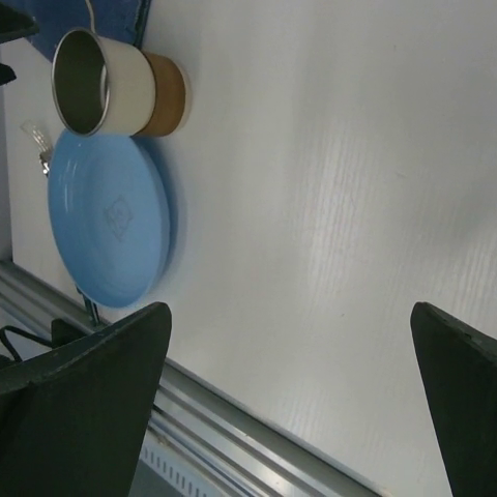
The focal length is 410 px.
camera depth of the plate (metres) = 0.441
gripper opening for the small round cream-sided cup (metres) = 0.071
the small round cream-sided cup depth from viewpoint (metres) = 0.298
